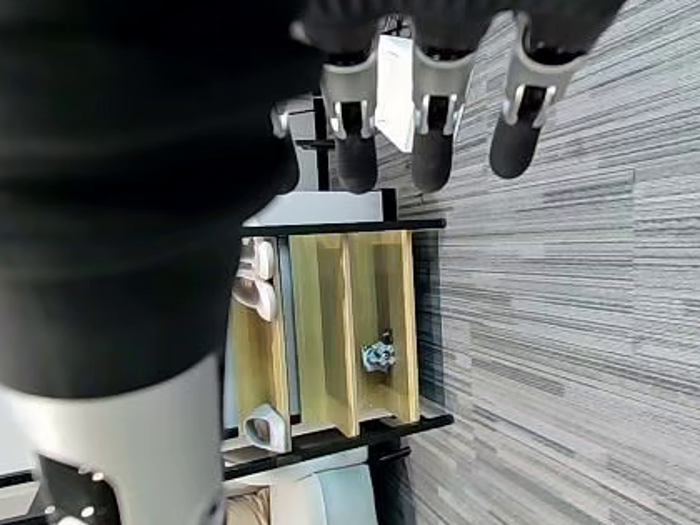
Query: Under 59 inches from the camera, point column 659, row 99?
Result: yes
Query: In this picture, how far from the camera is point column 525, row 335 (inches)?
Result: 41.7 inches
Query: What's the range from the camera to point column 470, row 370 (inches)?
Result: 49.1 inches
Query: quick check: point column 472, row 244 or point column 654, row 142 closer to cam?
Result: point column 654, row 142
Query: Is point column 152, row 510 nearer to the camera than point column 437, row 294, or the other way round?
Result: point column 152, row 510
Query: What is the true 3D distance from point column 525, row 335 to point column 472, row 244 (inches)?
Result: 10.2 inches
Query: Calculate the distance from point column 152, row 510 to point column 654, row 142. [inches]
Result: 35.1 inches
